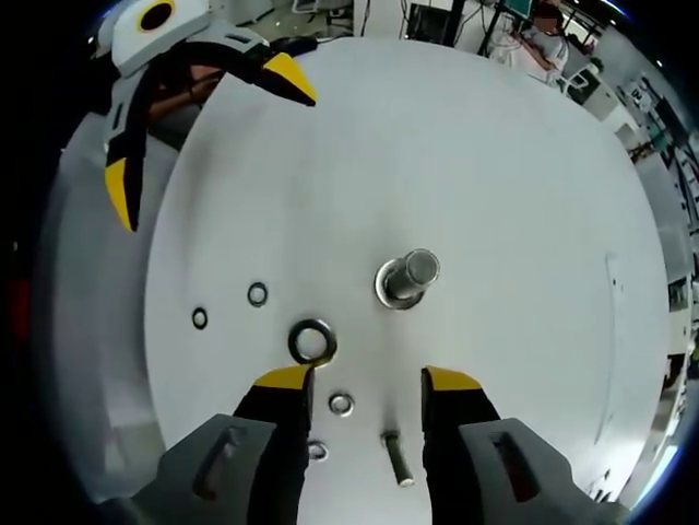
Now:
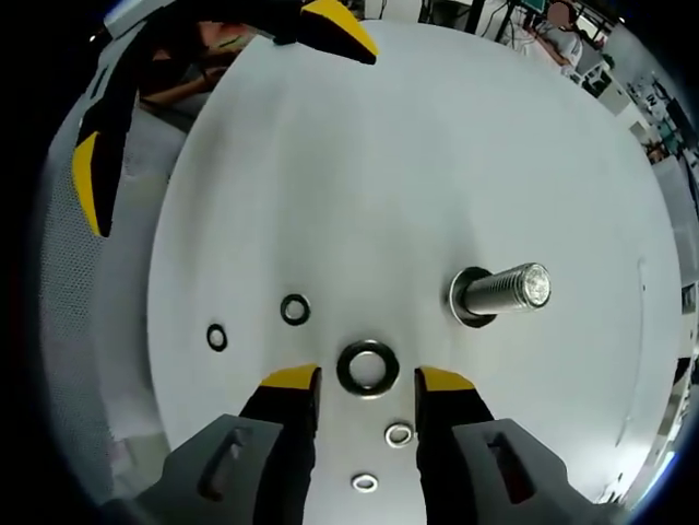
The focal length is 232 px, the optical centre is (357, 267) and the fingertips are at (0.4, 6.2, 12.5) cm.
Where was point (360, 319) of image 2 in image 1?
[306, 303]
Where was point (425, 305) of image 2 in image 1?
[356, 292]
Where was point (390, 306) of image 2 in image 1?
[329, 293]
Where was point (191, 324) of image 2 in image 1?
[181, 308]
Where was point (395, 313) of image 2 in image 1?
[334, 298]
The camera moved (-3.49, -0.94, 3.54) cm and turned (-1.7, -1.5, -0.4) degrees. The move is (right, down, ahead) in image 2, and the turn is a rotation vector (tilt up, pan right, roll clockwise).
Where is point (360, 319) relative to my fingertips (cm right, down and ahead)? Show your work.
Same point in image 1: (306, 303)
Lens distortion: small
Without the rotation = (306, 303) rotated by (1.7, 1.5, 0.4) degrees = (312, 295)
Disparity in x = 312 - 360 = -48 px
Pixels from centre = 312 - 357 = -45 px
Depth = (focal length * move right - pixels from centre * move ahead) / disparity = (232 * (-3.49) - (-45) * 3.54) / (-48) = (-809.68 - (-159.3)) / (-48) = -650.38 / (-48) = 13.5 cm
Right of the camera = (x - centre x) * depth / focal length = (360 - 357) * 13.5 / 232 = 0.2 cm
Down from the camera = (y - centre y) * depth / focal length = (319 - 267) * 13.5 / 232 = 3.0 cm
From the fingertips = (right, down, depth) - fingertips = (0.2, 3.0, 13.5) - (0.4, 6.2, 12.5) = (-0.2, -3.2, 1.0) cm
If I closed now, would that point be between the fingertips? no
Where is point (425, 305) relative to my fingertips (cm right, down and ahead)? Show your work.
Same point in image 1: (356, 292)
Lens distortion: small
Without the rotation = (356, 292) rotated by (1.7, 1.5, 0.4) degrees = (362, 285)
Disparity in x = 362 - 425 = -63 px
Pixels from centre = 362 - 357 = 5 px
Depth = (focal length * move right - pixels from centre * move ahead) / disparity = (232 * (-3.49) - 5 * 3.54) / (-63) = (-809.68 - 17.7) / (-63) = -827.38 / (-63) = 13.1 cm
Right of the camera: about 4.0 cm
Down from the camera: about 2.3 cm
From the fingertips = (right, down, depth) - fingertips = (4.0, 2.3, 13.1) - (0.4, 6.2, 12.5) = (3.6, -3.9, 0.6) cm
If I closed now, would that point be between the fingertips? no
